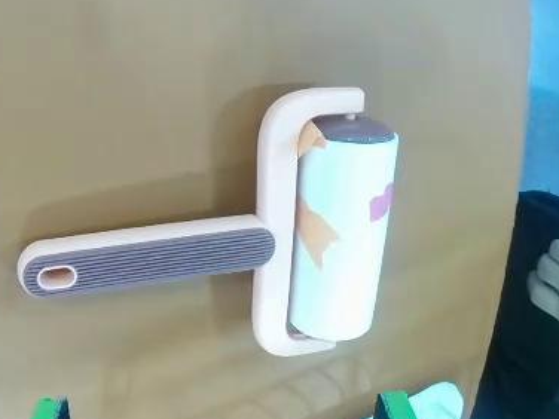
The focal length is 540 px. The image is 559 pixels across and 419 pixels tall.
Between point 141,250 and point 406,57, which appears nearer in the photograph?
point 141,250

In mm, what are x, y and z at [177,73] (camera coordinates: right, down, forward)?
(-41, -57, 218)

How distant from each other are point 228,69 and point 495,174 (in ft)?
0.657

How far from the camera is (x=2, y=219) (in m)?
0.202

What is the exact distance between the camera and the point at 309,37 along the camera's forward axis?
241 millimetres

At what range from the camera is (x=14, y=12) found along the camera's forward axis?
178 millimetres

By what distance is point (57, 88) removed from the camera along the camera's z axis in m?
0.196

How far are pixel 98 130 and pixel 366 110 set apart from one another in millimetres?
133

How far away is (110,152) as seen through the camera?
8.51 inches

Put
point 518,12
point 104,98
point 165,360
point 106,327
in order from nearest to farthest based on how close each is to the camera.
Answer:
point 104,98
point 106,327
point 165,360
point 518,12

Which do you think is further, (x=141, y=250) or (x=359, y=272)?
(x=359, y=272)

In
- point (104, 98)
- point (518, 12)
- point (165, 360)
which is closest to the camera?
point (104, 98)

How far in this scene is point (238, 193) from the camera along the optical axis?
0.827 feet

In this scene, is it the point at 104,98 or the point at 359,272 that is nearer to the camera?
the point at 104,98

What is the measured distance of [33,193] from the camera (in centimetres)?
20.6

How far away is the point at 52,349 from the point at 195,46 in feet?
0.507

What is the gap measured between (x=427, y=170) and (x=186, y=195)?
0.144 metres

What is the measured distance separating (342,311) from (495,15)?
0.640ft

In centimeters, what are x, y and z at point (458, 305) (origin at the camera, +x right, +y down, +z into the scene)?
(13.0, 6.6, 36.8)

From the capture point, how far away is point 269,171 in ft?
0.771

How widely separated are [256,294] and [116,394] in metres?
0.092

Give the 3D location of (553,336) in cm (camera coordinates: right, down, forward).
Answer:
(29.1, 12.5, 50.6)

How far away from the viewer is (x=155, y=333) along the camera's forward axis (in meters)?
0.259
